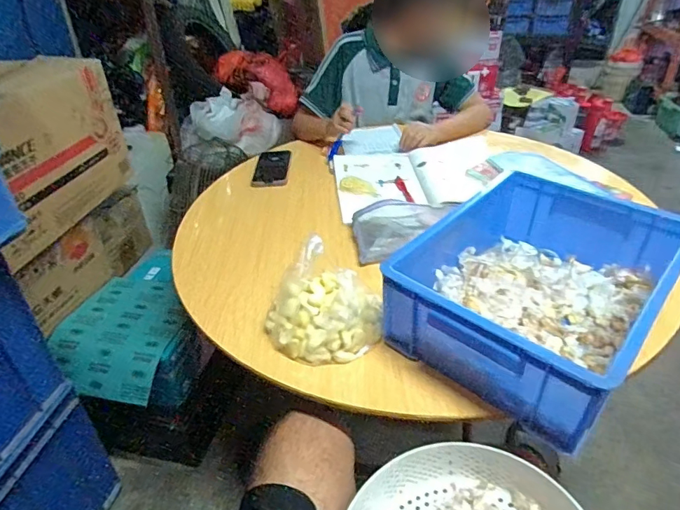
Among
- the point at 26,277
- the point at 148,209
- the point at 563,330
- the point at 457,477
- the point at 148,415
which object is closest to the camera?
the point at 457,477

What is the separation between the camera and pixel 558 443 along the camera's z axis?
47.5 cm

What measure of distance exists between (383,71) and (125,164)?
686 mm

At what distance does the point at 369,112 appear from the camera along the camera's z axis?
4.147ft

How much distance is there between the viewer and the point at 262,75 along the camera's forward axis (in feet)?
5.390

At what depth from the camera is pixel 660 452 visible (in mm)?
1022

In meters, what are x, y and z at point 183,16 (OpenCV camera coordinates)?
(-0.615, -0.940, 1.807)

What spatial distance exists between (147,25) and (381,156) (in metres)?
1.117

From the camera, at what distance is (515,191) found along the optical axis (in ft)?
2.358

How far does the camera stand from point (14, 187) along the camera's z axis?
0.742m

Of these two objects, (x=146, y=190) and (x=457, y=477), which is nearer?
(x=457, y=477)

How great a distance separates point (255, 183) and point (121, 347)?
425mm

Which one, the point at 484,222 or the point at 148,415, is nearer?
the point at 484,222

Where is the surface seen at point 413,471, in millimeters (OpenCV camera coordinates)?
(82, 239, 506)

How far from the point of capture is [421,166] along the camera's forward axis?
3.297 ft

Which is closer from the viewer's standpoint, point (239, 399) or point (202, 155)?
point (239, 399)

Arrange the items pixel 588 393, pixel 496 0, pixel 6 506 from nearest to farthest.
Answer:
1. pixel 588 393
2. pixel 6 506
3. pixel 496 0

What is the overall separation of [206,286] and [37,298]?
0.347 m

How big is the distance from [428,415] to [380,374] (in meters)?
0.079

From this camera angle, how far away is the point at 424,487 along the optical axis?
1.700 feet

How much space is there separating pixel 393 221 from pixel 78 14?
137.7cm

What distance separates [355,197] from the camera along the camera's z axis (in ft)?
3.030

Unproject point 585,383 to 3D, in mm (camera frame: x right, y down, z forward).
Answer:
(221, 116, 409)
